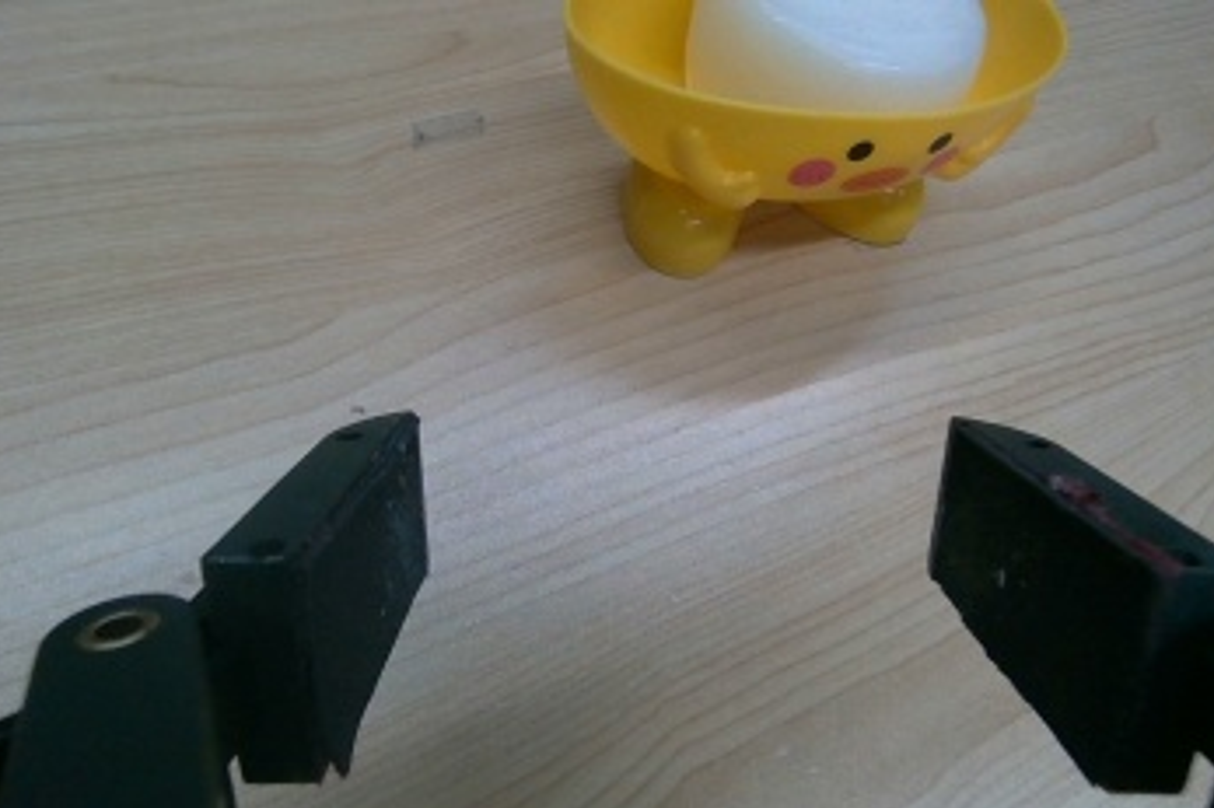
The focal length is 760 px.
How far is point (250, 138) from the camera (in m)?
0.20
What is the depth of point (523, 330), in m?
0.18
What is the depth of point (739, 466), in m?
0.17
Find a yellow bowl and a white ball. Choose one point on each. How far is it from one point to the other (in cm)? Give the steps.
Yellow bowl: at (725, 152), depth ≈ 15.8 cm
White ball: at (792, 54), depth ≈ 15.7 cm
Difference across the image ≈ 2.4 cm
Depth difference = 15.8 - 15.7 = 0.1 cm
Distance = sqrt(difference across the image^2 + depth difference^2) = sqrt(2.4^2 + 0.1^2) = 2.4 cm
